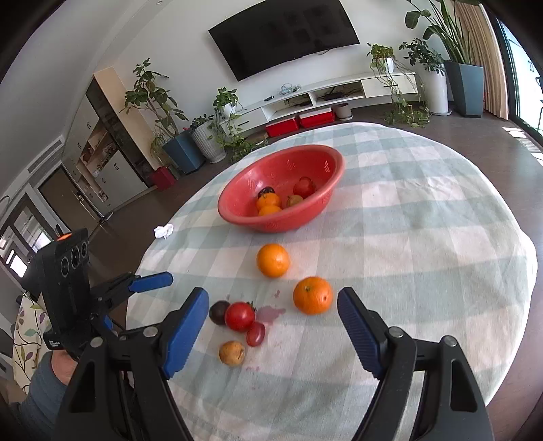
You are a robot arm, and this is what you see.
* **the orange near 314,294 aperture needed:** 37mm.
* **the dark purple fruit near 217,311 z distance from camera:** 215mm.
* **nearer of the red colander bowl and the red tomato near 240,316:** The red tomato.
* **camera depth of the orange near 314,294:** 177mm.
